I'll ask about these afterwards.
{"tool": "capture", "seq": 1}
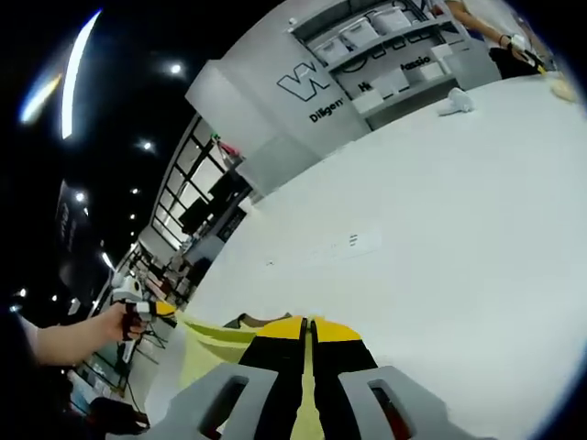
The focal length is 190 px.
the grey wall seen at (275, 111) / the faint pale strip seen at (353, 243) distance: 2.45 m.
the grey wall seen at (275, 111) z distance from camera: 2.15 m.
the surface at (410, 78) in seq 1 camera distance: 1.31 m.
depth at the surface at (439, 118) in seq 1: 0.39 m.
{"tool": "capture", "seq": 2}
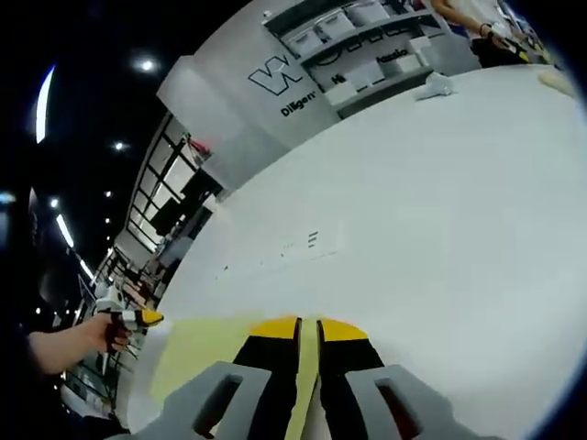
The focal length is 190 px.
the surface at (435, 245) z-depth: 0.14 m.
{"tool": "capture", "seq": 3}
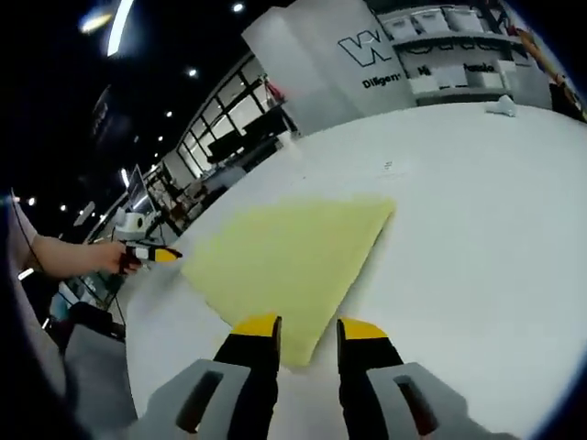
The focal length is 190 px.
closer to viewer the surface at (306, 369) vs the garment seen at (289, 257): The surface at (306, 369).
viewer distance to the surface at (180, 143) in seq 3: 5.09 m.
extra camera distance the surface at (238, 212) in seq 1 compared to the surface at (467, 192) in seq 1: 2.20 m.
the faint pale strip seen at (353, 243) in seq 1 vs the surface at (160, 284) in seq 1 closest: The faint pale strip seen at (353, 243) in seq 1.
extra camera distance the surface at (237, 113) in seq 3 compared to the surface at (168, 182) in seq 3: 1.16 m.
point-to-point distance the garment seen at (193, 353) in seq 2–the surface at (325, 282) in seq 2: 0.25 m.
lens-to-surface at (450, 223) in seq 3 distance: 0.16 m.
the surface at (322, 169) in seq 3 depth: 0.44 m.
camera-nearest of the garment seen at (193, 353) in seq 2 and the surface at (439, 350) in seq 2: The surface at (439, 350) in seq 2.
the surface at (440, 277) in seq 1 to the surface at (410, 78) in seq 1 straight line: 2.18 m.
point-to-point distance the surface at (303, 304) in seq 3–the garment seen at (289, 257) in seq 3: 0.08 m.
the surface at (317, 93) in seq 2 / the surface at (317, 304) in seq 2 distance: 2.37 m.
